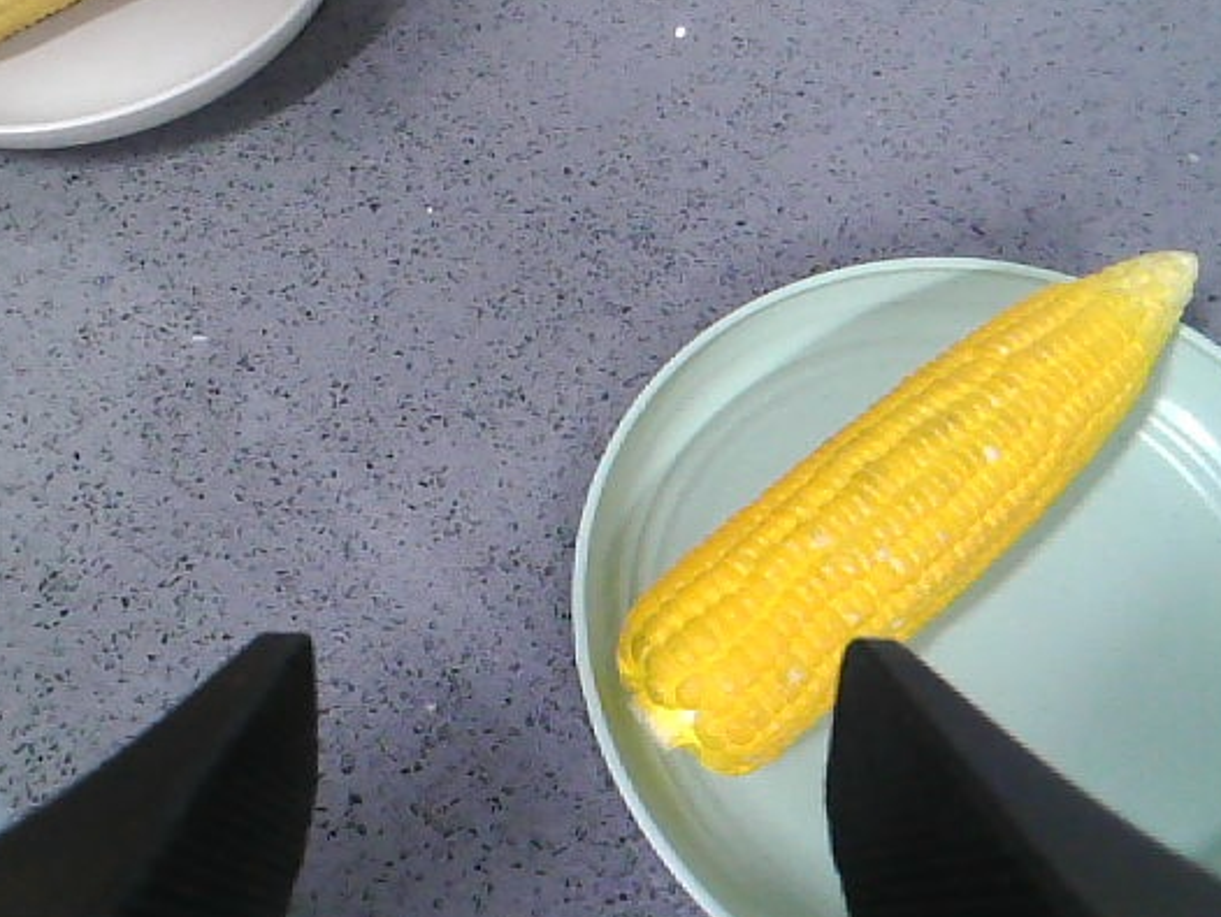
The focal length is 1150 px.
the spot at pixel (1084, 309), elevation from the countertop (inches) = 1.9
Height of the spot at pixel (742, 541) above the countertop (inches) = 1.8
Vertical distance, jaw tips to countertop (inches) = 6.7
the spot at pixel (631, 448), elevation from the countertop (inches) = 1.2
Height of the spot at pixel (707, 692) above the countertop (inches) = 1.8
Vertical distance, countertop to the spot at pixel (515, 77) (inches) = 0.0
